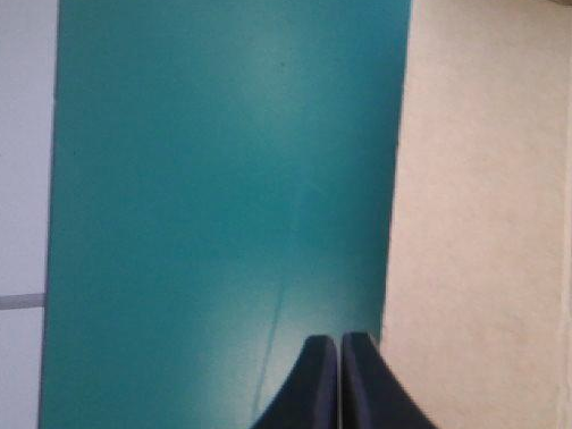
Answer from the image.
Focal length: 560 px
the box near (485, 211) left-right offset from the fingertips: right by 7.5 centimeters
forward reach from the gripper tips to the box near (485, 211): 15.9 centimeters
